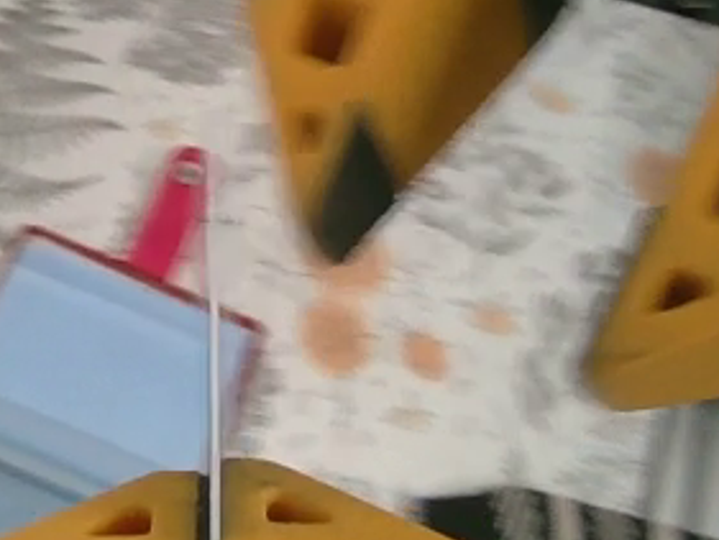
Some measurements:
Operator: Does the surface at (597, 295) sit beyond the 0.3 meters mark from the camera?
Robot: yes
